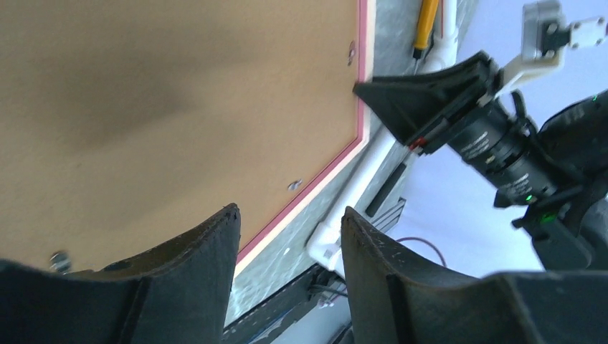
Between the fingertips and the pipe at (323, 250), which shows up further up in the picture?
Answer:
the fingertips
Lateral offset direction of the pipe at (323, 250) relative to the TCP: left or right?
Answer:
right
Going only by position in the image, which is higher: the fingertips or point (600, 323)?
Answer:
the fingertips
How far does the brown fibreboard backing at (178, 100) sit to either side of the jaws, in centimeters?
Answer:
left: 6.8
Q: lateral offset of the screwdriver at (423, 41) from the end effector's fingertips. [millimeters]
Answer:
right: 164
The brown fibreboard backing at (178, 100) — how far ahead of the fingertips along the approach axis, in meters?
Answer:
0.067
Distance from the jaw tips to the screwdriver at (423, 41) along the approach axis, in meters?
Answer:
0.318
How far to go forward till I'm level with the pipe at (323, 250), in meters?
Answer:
0.102
